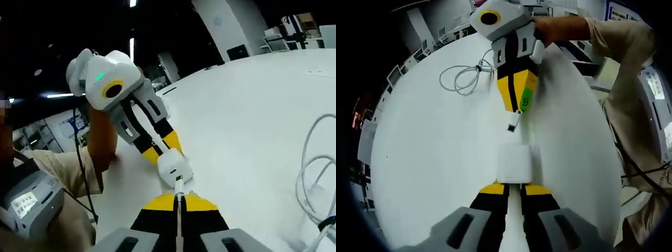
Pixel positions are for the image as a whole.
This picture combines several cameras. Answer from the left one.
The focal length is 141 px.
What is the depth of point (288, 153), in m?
0.125
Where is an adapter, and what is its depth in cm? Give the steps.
Pixel: (175, 167)
Edges: (159, 175), (187, 160)
Span in the image = √((187 - 159)² + (175 - 160)²) = 32 px
True span ≈ 3.7 cm
Depth = focal length · true span / span in the image = 141 · 3.7 / 32 = 16.3 cm
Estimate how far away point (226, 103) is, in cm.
35.0
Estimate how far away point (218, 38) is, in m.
2.527
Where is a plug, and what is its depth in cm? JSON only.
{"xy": [179, 188], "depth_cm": 13.2}
